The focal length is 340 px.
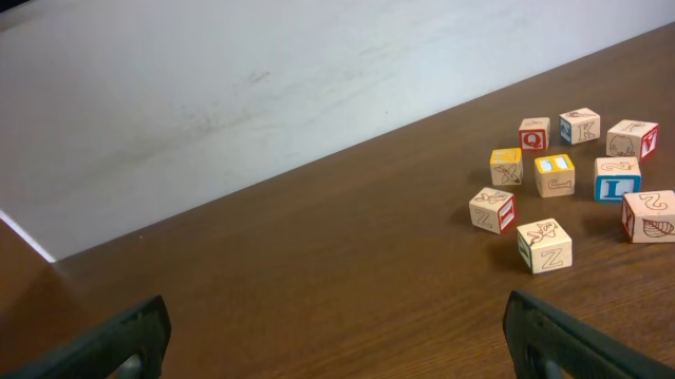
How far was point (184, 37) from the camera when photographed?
522 millimetres

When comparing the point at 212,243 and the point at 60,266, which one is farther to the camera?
the point at 60,266

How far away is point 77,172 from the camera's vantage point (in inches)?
23.51

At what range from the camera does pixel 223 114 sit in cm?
58.2

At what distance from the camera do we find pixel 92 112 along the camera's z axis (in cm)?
55.5

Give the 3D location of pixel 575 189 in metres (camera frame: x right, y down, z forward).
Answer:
(0.242, 0.000, 0.345)

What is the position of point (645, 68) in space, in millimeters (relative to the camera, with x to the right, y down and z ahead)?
(457, -180, 502)

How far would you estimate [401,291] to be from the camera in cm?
31.4

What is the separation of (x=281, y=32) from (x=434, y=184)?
0.33 meters

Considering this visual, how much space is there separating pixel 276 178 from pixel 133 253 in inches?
10.66

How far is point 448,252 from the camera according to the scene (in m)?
0.33

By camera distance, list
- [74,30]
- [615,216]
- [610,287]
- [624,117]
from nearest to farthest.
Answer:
[610,287] → [615,216] → [624,117] → [74,30]

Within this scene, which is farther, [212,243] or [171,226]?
[171,226]

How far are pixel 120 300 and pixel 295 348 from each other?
0.31 metres

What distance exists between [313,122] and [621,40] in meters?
0.57

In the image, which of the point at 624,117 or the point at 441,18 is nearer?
the point at 624,117

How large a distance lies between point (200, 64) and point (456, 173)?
1.391ft

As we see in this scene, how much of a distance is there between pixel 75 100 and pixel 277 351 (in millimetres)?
522

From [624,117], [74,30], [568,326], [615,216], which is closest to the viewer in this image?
[568,326]

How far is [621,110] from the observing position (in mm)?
433

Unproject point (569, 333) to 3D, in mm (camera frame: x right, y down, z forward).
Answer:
(49, 30, 71)

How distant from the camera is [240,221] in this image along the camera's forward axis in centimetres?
54.1

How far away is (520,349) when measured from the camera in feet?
0.28
